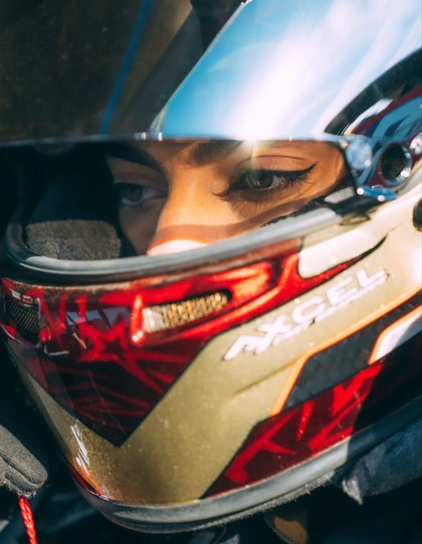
Q: what depth is the axcel logo at
(in m) A rough figure will do. Number only.
A: 0.40
Q: what depth is pixel column 72, row 417 at
(in m) A rough figure will do. Number only.
A: 0.44
Q: what depth is pixel column 182, row 121 at
(in m) A rough figure will do. Number only.
A: 0.40
